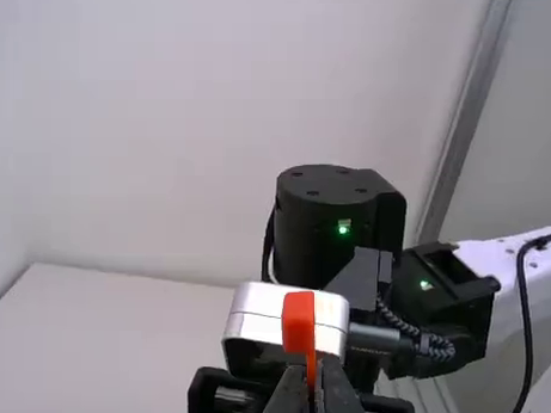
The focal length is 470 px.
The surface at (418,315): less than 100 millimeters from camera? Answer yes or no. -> no
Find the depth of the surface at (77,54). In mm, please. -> 836 millimeters
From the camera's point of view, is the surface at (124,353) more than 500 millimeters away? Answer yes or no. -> yes
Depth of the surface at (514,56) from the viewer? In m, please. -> 0.801 meters
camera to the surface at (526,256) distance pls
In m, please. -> 0.320 meters
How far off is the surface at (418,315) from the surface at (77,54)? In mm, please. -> 776 millimeters
